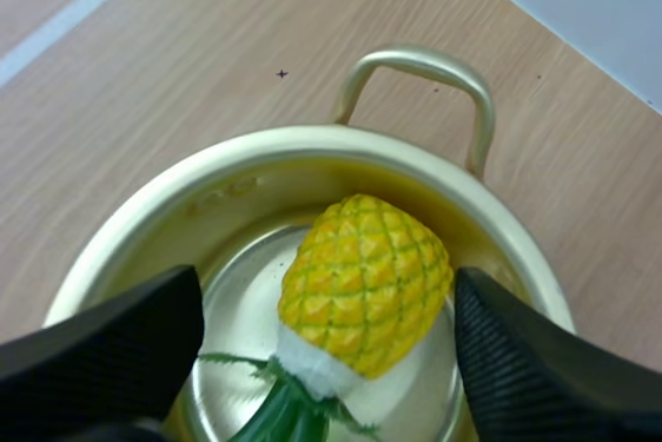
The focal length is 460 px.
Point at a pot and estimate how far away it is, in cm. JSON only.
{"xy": [231, 211], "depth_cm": 17.8}
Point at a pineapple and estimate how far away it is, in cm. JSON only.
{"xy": [368, 279], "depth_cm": 14.8}
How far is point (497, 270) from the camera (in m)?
0.152
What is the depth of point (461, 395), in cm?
19.7
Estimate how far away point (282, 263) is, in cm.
20.5
